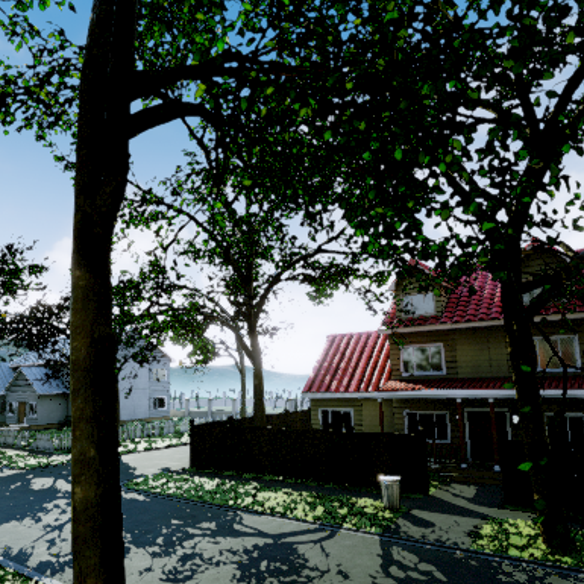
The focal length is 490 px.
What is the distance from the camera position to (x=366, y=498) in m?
16.3

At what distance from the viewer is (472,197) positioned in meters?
5.55

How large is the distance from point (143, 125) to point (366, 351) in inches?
818

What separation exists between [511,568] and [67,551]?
35.1 ft

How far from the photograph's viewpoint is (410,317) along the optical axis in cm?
2344

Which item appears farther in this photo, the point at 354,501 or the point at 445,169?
the point at 354,501

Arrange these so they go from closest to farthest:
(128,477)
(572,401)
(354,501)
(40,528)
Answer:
1. (40,528)
2. (354,501)
3. (572,401)
4. (128,477)

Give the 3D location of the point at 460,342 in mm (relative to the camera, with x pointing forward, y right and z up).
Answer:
(22183, 7305, -2276)

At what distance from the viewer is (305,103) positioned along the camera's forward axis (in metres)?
6.76

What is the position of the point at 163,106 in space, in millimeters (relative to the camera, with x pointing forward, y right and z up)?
(9221, -2490, 3505)

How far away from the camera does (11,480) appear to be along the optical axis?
2070 cm

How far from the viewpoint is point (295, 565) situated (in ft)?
36.2

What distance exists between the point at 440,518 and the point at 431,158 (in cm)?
1137

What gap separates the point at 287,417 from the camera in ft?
99.7

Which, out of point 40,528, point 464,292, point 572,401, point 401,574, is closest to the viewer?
point 401,574

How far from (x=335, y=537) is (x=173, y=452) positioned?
18.1m

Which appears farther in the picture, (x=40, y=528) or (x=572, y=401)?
(x=572, y=401)

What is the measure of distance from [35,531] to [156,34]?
1623 cm

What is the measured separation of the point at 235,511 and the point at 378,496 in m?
5.06

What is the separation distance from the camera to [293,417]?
3109 cm

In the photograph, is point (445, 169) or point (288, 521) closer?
point (445, 169)

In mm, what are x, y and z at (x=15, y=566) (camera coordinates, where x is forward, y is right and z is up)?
(10721, -6617, -6590)

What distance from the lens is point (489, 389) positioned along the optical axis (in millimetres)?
19392
